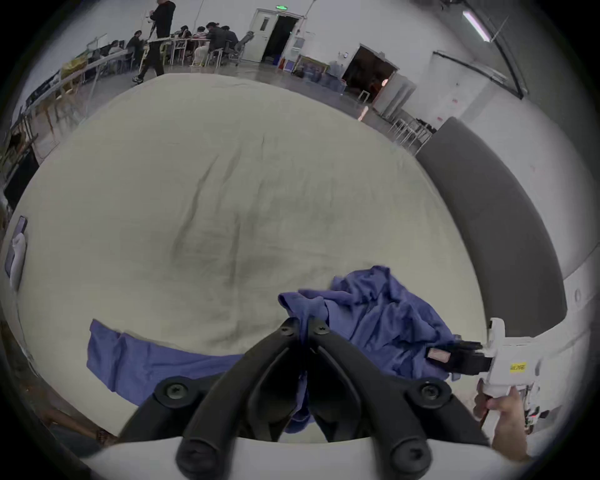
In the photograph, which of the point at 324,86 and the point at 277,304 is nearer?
the point at 277,304

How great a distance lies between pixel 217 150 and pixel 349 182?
1.226ft

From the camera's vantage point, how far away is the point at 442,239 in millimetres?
612

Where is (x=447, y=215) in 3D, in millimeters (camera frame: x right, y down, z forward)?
(862, -147, 807)

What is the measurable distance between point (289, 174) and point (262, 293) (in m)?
0.285

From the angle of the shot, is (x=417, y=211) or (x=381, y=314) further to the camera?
(x=417, y=211)

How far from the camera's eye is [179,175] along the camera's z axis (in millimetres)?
293

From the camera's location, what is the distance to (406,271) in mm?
407

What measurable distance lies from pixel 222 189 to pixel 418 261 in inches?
21.40

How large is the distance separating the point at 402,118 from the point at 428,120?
219.3 centimetres

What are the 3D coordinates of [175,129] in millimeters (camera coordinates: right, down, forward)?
(-348, -309, 350)

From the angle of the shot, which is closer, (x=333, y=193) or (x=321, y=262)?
(x=321, y=262)

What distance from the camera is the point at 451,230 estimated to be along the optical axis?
0.726m

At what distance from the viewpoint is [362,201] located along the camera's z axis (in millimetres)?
473

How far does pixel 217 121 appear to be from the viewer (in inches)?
16.79

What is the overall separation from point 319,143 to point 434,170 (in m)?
1.008

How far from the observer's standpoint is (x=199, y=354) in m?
0.179

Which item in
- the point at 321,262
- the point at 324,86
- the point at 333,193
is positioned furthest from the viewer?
the point at 324,86

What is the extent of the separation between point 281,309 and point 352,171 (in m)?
0.486

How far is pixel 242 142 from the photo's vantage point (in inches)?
16.12

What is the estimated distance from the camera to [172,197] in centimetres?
26.6

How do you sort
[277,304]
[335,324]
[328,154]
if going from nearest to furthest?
[335,324]
[277,304]
[328,154]

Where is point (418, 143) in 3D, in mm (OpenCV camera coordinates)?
(4013, -3313, 4604)
